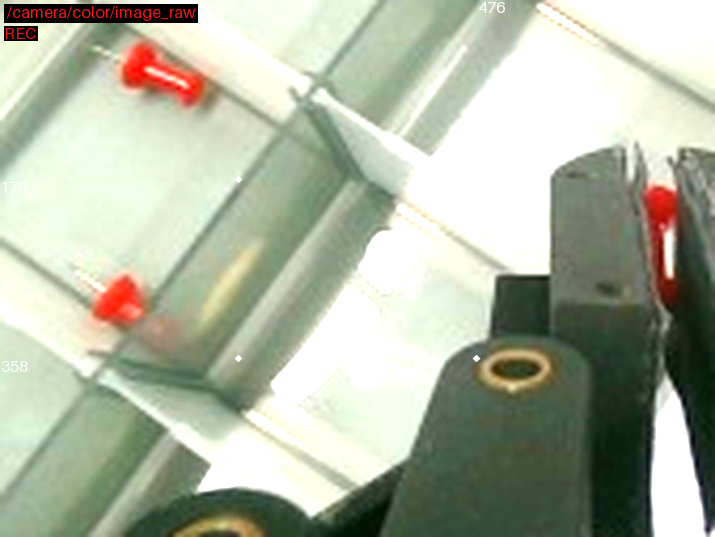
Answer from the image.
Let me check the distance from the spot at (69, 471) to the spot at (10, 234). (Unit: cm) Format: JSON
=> {"estimate_cm": 5.8}
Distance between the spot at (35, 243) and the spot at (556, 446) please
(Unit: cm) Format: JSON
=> {"estimate_cm": 14.1}
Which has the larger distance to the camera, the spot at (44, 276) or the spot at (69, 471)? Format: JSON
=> {"estimate": "spot at (44, 276)"}
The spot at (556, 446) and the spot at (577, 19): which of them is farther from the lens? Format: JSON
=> {"estimate": "spot at (577, 19)"}
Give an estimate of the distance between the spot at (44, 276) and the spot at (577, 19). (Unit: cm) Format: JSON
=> {"estimate_cm": 10.8}
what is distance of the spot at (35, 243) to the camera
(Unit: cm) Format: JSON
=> {"estimate_cm": 18.4}
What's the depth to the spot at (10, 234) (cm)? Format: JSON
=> {"estimate_cm": 18.5}
